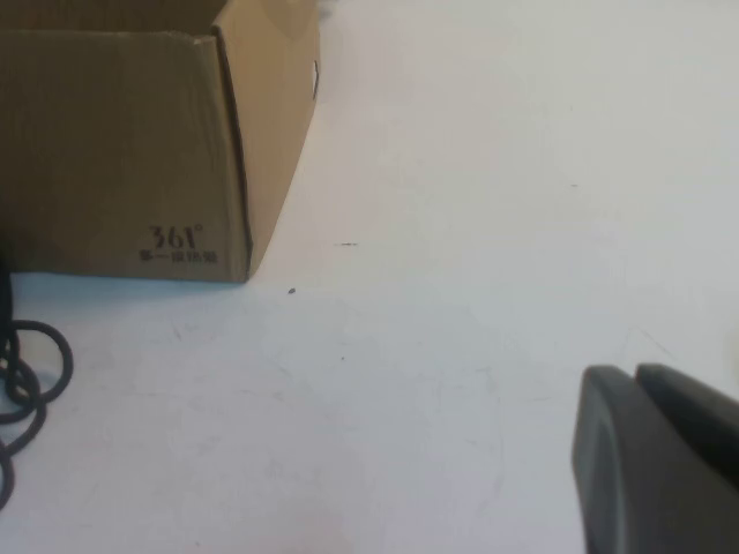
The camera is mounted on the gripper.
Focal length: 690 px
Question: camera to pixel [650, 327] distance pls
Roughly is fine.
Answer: 13 inches

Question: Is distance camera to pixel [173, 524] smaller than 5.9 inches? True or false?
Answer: false

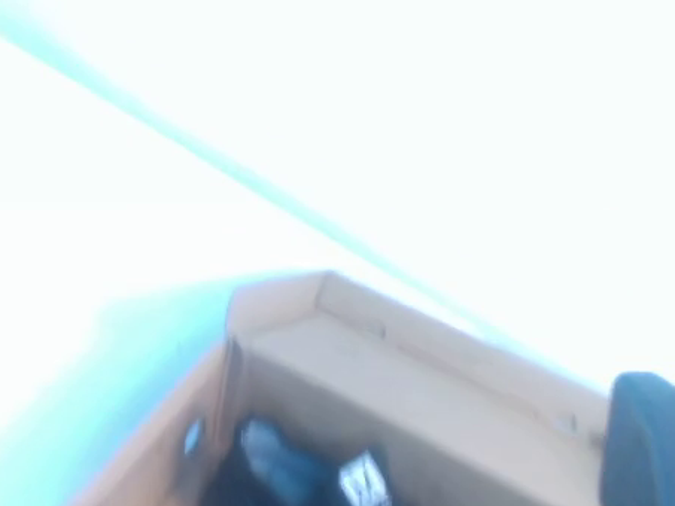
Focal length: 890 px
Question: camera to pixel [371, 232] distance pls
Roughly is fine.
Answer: 36 inches

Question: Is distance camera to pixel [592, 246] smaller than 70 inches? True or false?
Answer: true

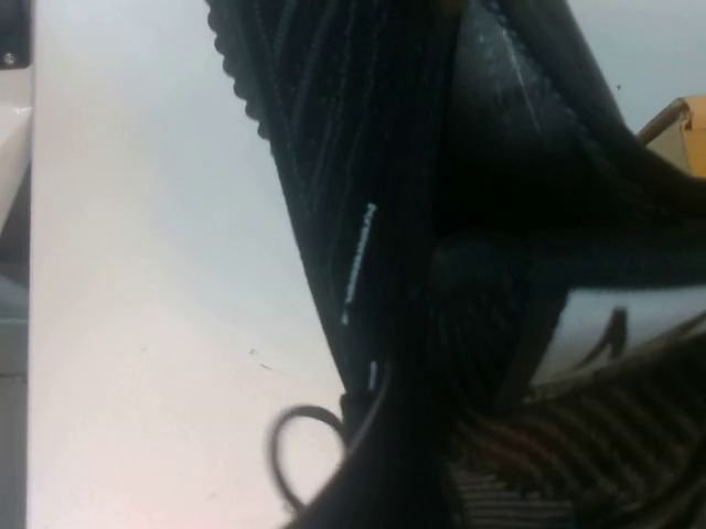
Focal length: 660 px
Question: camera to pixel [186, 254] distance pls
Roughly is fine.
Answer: 16 inches

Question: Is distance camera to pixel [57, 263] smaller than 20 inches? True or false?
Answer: true

